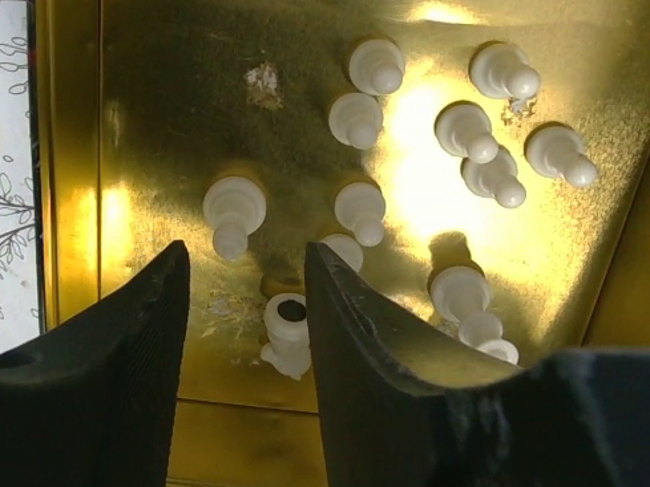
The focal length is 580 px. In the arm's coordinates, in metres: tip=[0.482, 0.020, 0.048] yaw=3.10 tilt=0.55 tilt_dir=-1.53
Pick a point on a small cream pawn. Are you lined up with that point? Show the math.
Small cream pawn: pixel (235, 198)
Spot straight below the gripper: (254, 208)
Gap right in the picture ≈ -0.005 m
Gap up in the picture ≈ 0.003 m
Picture right, in the arm's axes = (cos(yaw), sin(yaw)) = (cos(3.10), sin(3.10)) = (-0.999, 0.042)
Picture up, in the arm's axes = (-sin(yaw), cos(yaw)) = (-0.042, -0.999)
Move = gap right * picture right + gap up * picture up = -0.005 * (-0.999, 0.042) + 0.003 * (-0.042, -0.999) = (0.005, -0.003) m
Target = tip + move = (0.482, 0.020) + (0.005, -0.003) = (0.487, 0.017) m
Length of the move = sqrt(0.005^2 + (-0.003)^2) = 0.006 m
Lined up (within 0.02 m)? 0.006 < 0.02, so yes
